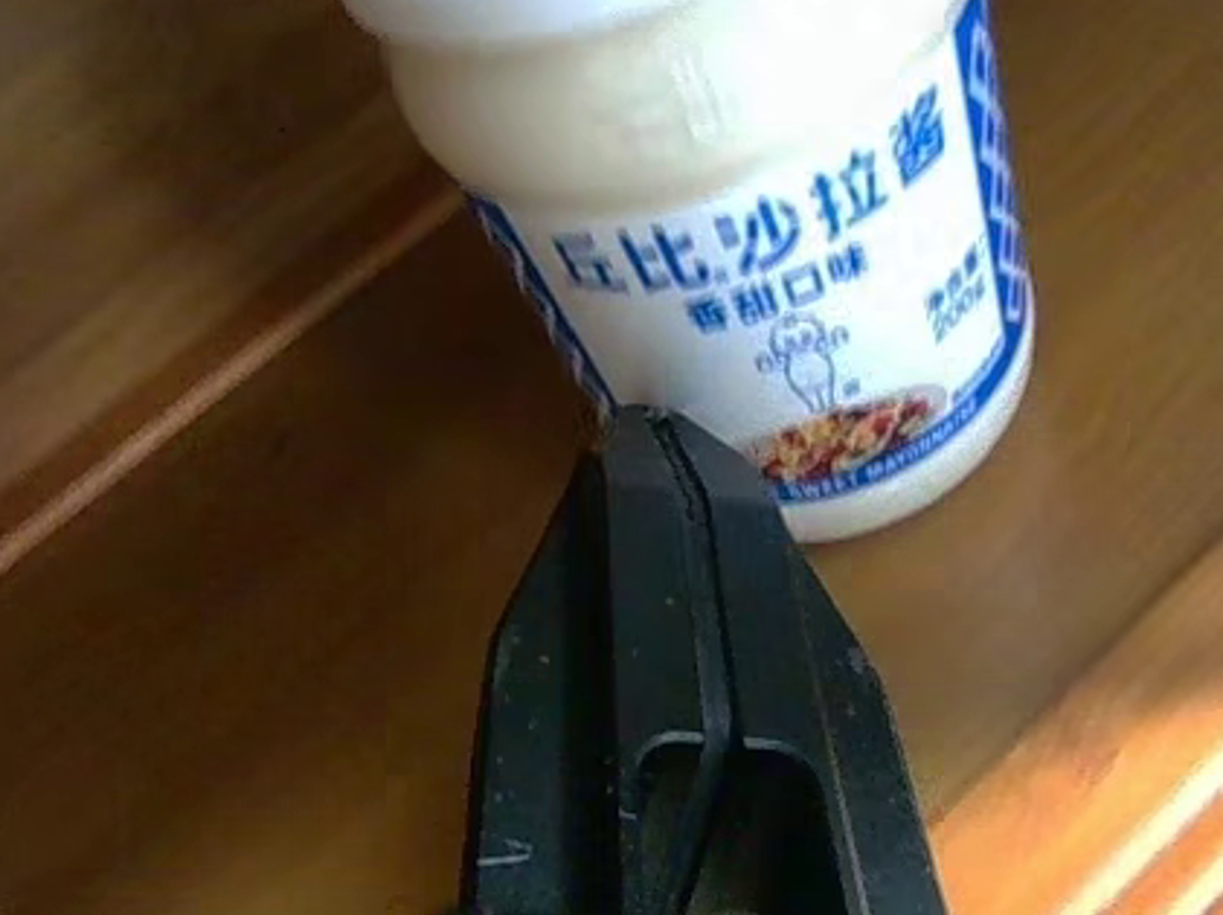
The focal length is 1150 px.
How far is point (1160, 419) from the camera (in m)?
0.14
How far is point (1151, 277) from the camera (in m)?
0.16
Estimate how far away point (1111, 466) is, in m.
0.14
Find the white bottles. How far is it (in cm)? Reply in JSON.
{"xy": [692, 100], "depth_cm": 9.5}
